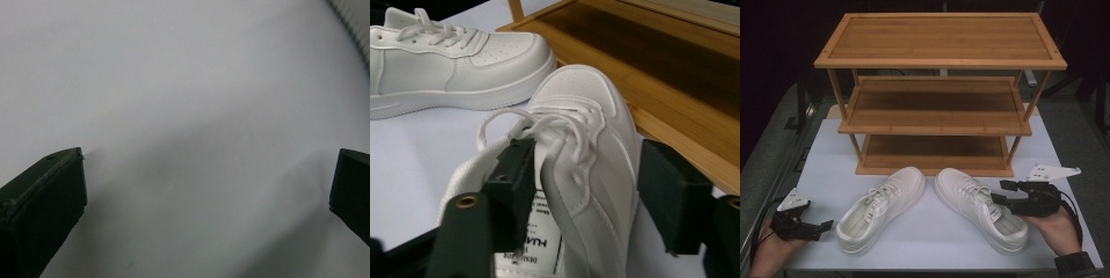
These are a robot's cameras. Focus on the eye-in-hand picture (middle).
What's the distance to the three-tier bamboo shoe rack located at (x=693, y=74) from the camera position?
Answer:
11.1 in
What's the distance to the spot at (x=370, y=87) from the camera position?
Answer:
11.5 in
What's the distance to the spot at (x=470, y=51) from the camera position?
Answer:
10.7 in
